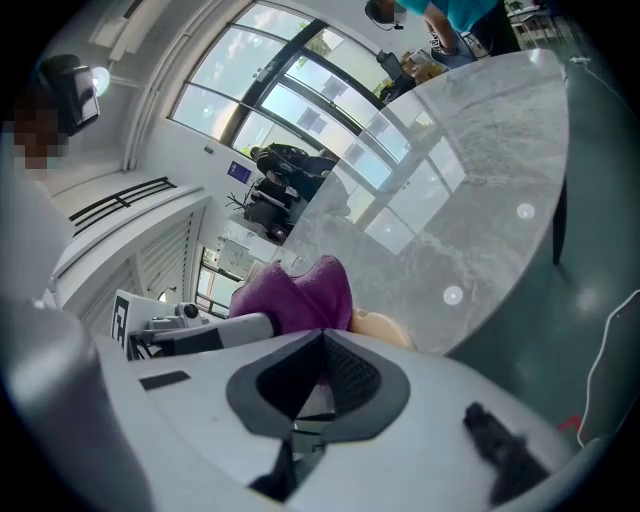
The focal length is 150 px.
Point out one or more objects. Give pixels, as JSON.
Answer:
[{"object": "cloth", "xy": [295, 293]}]

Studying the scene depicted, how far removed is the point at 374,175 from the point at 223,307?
6551 millimetres

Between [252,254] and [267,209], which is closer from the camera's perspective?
[267,209]

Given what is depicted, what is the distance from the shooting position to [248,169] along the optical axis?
2655 millimetres

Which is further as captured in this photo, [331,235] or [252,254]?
[252,254]

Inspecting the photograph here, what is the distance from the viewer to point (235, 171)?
263.9cm

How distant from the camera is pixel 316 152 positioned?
2.88 metres

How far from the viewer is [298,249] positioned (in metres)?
0.46

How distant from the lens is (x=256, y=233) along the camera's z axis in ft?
9.70

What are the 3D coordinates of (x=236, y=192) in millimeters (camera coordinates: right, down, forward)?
(-1851, -1361, 2864)

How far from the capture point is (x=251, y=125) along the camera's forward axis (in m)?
2.42

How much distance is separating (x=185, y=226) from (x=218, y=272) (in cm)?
187.7

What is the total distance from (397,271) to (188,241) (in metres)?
4.74

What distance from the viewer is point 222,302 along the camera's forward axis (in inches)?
194.38

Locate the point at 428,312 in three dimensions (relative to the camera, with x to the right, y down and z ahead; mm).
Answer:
(79, 42, 96)

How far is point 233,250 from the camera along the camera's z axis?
3.12 metres

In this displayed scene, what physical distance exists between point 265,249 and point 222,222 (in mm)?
1318

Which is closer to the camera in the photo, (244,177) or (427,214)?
(427,214)
